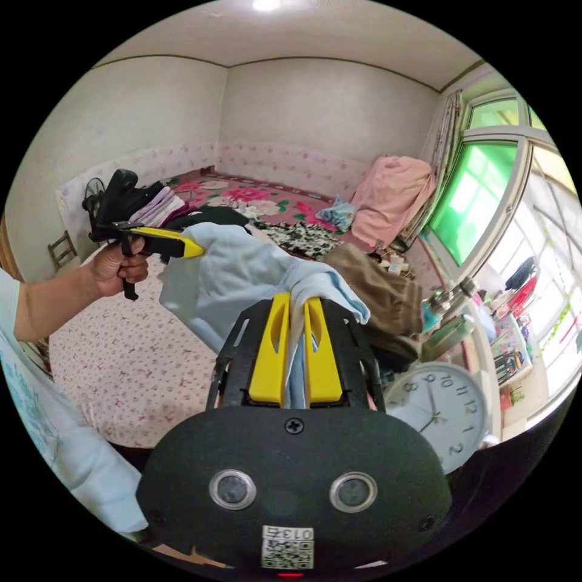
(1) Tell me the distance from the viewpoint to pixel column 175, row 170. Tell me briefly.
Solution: The camera is separated from pixel column 175, row 170 by 1.467 meters.
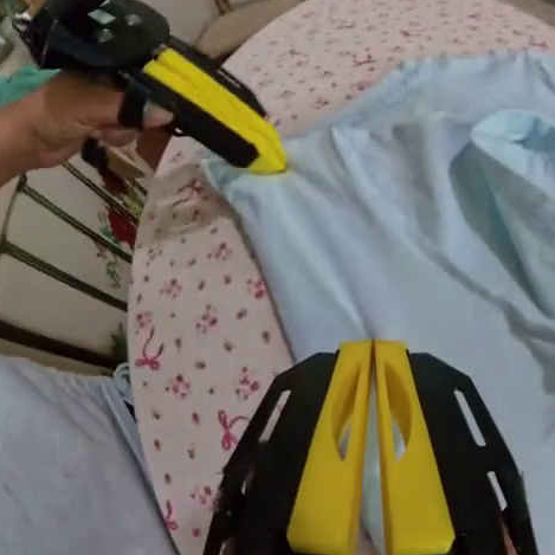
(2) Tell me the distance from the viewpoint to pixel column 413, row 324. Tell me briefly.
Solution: The camera is separated from pixel column 413, row 324 by 0.157 meters.
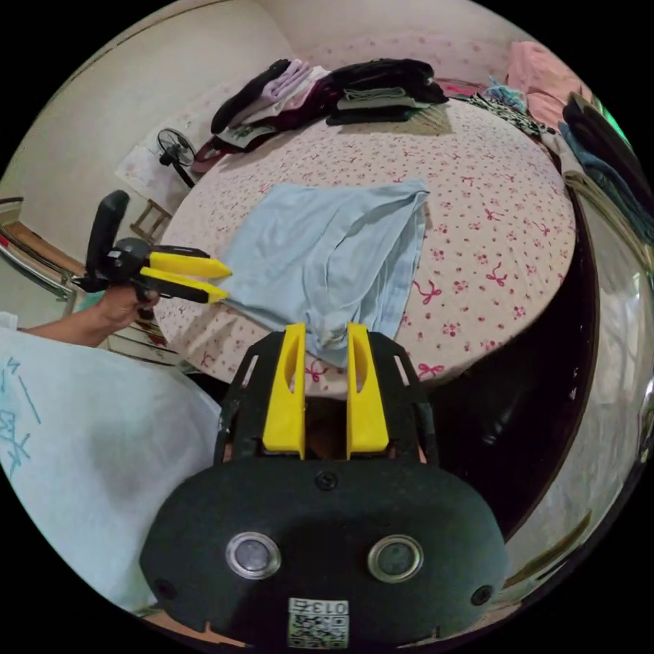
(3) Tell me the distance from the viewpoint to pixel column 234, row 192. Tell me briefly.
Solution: The camera is separated from pixel column 234, row 192 by 0.412 meters.
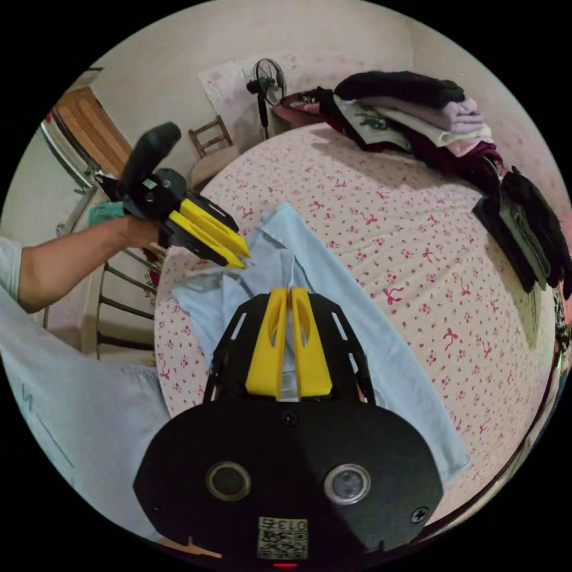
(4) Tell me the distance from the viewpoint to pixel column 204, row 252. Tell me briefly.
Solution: The camera is separated from pixel column 204, row 252 by 0.175 meters.
